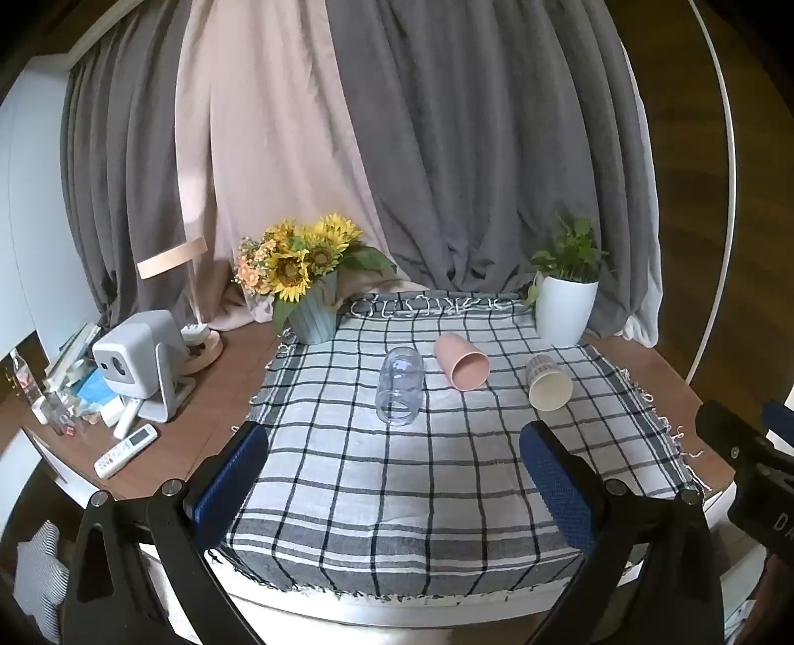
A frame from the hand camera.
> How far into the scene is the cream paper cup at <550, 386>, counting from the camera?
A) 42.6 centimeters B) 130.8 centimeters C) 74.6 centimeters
A) 42.6 centimeters
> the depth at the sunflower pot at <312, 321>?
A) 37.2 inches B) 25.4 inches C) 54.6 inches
B) 25.4 inches
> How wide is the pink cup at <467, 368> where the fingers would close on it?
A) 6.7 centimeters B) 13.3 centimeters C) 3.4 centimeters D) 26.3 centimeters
A) 6.7 centimeters
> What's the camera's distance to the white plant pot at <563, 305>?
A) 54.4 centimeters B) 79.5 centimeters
A) 54.4 centimeters
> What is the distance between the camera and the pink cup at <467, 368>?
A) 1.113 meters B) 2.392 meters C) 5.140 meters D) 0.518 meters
D) 0.518 meters
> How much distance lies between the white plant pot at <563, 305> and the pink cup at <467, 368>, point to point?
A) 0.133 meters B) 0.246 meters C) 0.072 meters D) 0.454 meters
B) 0.246 meters
